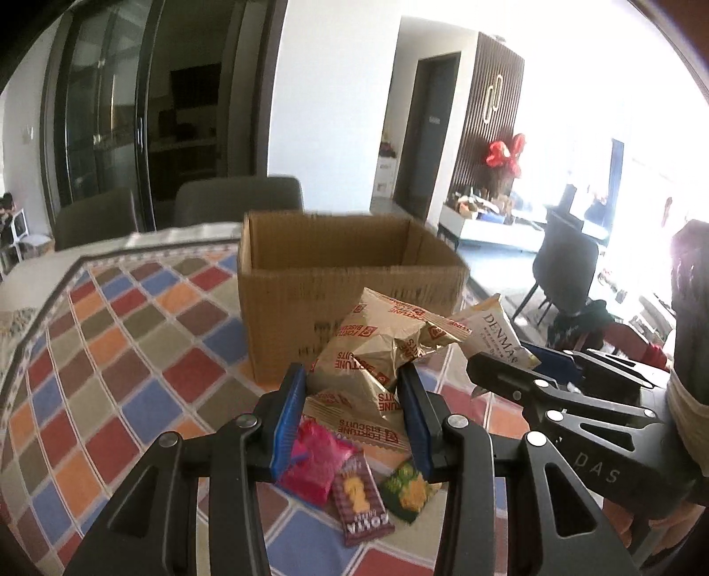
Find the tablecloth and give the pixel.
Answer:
[111,354]

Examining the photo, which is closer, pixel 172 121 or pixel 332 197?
pixel 332 197

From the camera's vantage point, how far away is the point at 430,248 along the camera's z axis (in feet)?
1.13

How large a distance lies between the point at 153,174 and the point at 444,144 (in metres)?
3.39

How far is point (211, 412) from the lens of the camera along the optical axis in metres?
0.26

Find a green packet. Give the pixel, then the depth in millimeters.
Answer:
(408,487), 211 millimeters

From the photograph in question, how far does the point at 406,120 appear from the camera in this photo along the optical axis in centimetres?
292.8

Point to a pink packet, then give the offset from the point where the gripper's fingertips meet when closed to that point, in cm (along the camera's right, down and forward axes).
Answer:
(312, 461), offset (-3.5, 11.0, 8.5)

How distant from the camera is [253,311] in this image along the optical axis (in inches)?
9.00

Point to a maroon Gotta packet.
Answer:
(361, 500)

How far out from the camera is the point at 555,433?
0.07 meters

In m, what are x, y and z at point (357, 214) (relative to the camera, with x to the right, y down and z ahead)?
(0.009, -0.117, 0.353)

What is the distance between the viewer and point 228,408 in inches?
10.43

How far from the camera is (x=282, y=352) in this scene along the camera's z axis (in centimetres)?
27.0

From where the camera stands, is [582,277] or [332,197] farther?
[332,197]

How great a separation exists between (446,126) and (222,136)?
226.3cm

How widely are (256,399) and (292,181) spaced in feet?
2.03

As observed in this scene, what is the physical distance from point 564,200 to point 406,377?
398.3 centimetres

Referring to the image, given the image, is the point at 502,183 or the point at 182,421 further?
the point at 502,183

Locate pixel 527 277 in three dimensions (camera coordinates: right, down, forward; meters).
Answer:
(1.812, -0.246, 2.367)

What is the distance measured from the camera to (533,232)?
2538mm
